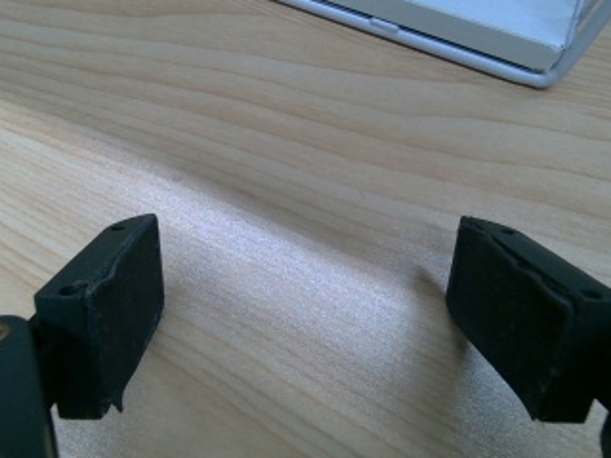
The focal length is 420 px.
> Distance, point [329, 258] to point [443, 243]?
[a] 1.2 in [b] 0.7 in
a
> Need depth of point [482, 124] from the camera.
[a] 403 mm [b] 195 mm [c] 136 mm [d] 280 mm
c
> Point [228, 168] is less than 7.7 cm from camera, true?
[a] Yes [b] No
b
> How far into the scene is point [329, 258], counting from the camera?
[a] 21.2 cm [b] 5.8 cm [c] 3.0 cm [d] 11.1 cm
d
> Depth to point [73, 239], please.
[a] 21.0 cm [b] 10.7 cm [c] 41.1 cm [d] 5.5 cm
b
